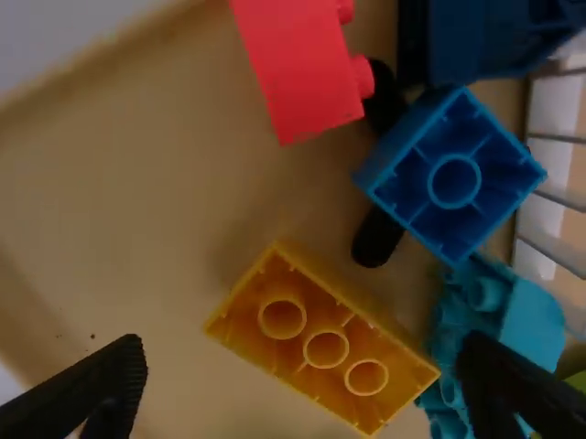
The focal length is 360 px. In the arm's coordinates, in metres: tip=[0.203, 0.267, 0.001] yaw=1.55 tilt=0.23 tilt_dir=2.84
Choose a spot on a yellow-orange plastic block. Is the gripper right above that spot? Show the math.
Yellow-orange plastic block: pixel (328, 347)
Going straight down, the gripper lands at: (299, 329)
Offset right in the image ~ 0.008 m
Offset up in the image ~ -0.009 m
Image right, in the arm's axes = (cos(yaw), sin(yaw)) = (cos(1.55), sin(1.55)) = (0.021, 1.000)
Image up, in the arm's axes = (-sin(yaw), cos(yaw)) = (-1.000, 0.021)
Move = offset right * image right + offset up * image up = 0.008 * (0.021, 1.000) + (-0.009) * (-1.000, 0.021) = (0.009, 0.008) m
Target = tip + move = (0.203, 0.267) + (0.009, 0.008) = (0.212, 0.275) m
Length of the move = sqrt(0.009**2 + 0.008**2) = 0.012 m
Lined up (within 0.02 m)? 0.012 < 0.02, so yes
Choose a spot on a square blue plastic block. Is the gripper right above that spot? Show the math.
Square blue plastic block: pixel (454, 182)
Going straight down, the gripper lands at: (299, 329)
Offset right in the image ~ 0.041 m
Offset up in the image ~ 0.043 m
Image right, in the arm's axes = (cos(yaw), sin(yaw)) = (cos(1.55), sin(1.55)) = (0.021, 1.000)
Image up, in the arm's axes = (-sin(yaw), cos(yaw)) = (-1.000, 0.021)
Move = offset right * image right + offset up * image up = 0.041 * (0.021, 1.000) + 0.043 * (-1.000, 0.021) = (-0.042, 0.042) m
Target = tip + move = (0.203, 0.267) + (-0.042, 0.042) = (0.161, 0.309) m
Length of the move = sqrt((-0.042)**2 + 0.042**2) = 0.059 m
Lined up (within 0.02 m)? 0.059 >= 0.02, so no
